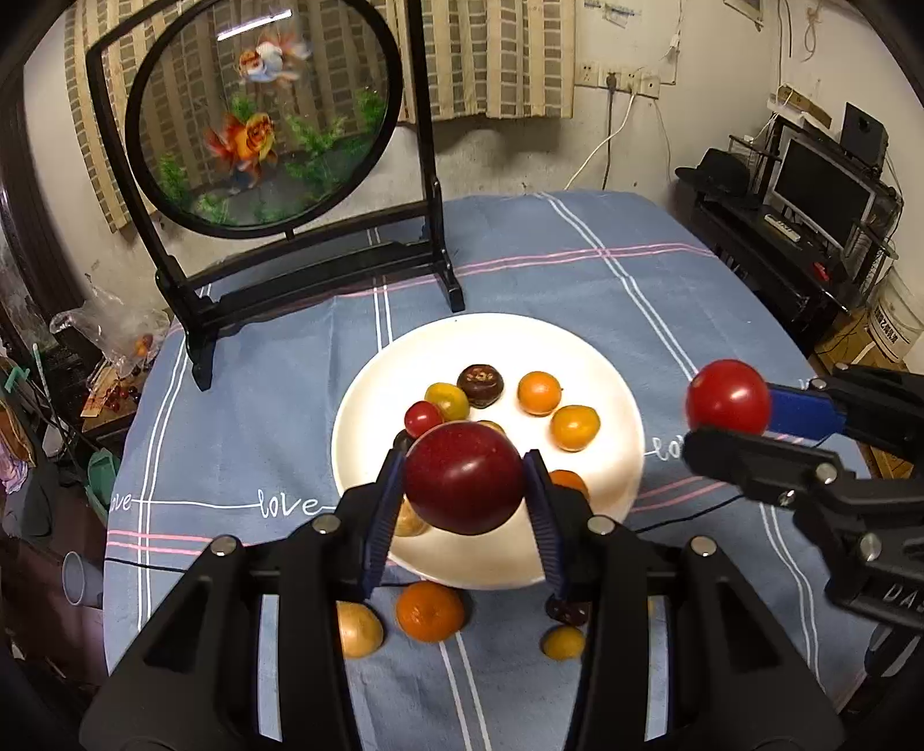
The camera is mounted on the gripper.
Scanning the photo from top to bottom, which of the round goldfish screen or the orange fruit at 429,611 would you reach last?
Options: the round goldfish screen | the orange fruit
the orange fruit

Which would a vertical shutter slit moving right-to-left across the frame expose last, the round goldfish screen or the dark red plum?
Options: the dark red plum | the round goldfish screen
the round goldfish screen

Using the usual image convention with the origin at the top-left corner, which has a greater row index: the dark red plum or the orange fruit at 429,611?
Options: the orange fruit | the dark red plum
the orange fruit

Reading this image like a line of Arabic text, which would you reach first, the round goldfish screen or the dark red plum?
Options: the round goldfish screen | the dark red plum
the dark red plum

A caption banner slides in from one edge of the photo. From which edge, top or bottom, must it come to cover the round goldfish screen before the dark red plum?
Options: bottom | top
top

